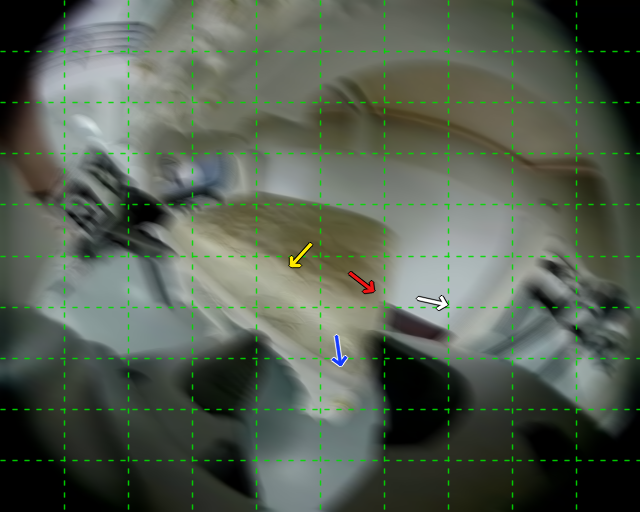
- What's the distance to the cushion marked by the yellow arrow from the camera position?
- 4.5 inches
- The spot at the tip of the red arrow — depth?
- 4.4 inches
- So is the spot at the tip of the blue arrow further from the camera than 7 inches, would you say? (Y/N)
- N
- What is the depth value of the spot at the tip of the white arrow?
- 15.1 inches
